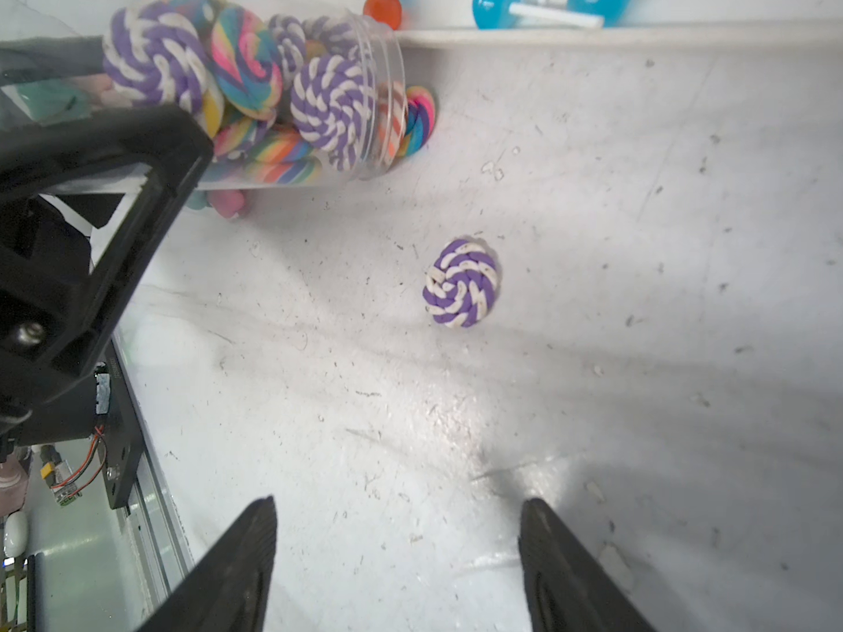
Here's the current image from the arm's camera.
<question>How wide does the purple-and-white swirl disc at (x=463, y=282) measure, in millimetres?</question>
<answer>24 mm</answer>
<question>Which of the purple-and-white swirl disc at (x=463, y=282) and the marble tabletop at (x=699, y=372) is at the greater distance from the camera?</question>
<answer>the purple-and-white swirl disc</answer>
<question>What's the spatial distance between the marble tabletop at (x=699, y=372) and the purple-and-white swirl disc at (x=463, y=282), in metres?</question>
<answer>0.062 m</answer>
